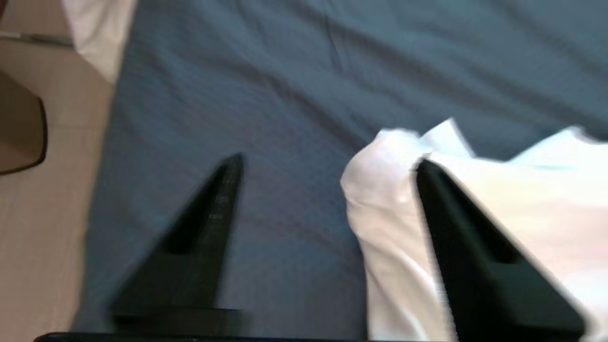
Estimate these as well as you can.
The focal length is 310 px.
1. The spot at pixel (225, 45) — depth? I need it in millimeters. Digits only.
261
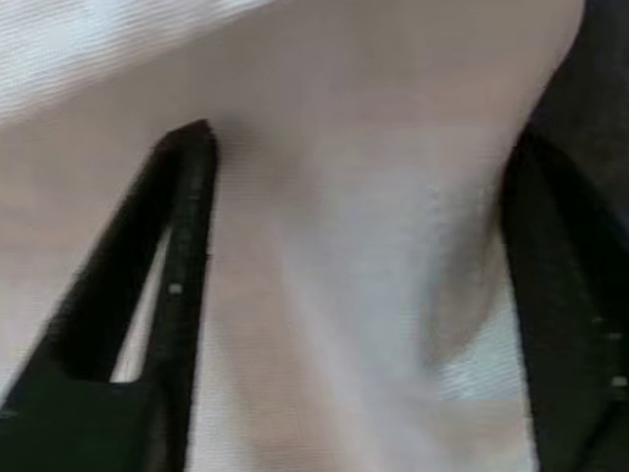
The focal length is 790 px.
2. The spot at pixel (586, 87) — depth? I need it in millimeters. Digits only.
115
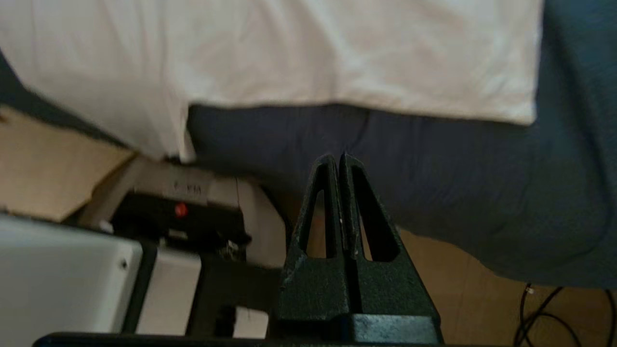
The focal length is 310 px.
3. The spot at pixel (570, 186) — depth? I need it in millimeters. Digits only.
323
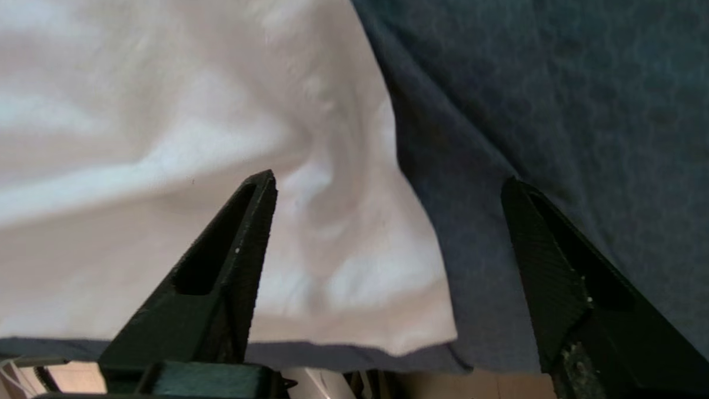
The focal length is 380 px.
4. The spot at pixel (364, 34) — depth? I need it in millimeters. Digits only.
128
